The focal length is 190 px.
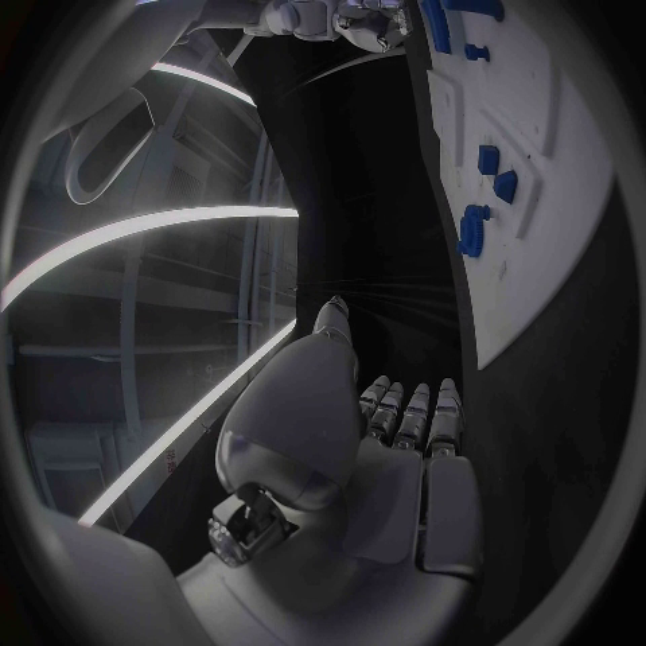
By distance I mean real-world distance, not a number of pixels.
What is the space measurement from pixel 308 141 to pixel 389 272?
89.8 centimetres

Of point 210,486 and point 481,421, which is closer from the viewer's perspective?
point 481,421

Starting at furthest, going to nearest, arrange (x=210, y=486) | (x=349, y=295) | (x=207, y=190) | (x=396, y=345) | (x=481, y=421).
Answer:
(x=207, y=190), (x=349, y=295), (x=396, y=345), (x=210, y=486), (x=481, y=421)

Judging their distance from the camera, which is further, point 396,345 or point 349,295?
point 349,295

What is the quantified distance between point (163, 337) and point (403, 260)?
2363 millimetres

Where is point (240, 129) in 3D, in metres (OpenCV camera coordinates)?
(-1.268, -2.305, 1.982)

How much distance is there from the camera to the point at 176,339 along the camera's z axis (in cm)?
169.3

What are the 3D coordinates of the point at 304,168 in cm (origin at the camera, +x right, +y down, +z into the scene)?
(-15.6, -92.2, 118.2)

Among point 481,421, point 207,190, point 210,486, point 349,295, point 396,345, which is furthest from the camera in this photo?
point 207,190

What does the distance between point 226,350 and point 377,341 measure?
2.019m

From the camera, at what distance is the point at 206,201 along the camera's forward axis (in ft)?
5.979

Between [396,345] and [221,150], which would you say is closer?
[396,345]

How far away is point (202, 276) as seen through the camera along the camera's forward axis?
191.7 centimetres

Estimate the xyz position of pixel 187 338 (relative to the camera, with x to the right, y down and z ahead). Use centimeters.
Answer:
(-160.7, 13.5, 179.3)

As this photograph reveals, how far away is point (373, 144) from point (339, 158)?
23.9 centimetres

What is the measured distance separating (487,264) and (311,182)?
1387mm

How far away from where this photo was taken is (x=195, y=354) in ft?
6.316

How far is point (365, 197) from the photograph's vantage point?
112.7cm

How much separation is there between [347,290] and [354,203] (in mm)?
504

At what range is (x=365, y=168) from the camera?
39.73 inches

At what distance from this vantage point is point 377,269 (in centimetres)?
119.7

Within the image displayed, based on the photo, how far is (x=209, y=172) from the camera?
177.6cm

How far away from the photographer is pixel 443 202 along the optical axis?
0.360 meters
